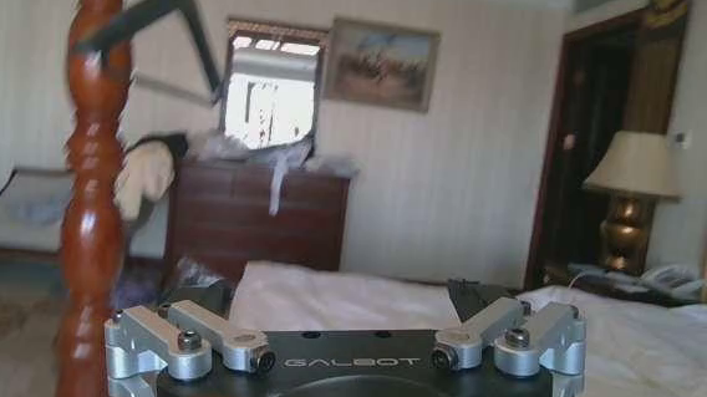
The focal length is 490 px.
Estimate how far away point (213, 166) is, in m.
3.19
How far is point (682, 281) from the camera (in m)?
2.21
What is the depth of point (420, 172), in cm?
380.9
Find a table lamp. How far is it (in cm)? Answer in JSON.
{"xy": [634, 172], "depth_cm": 242.5}
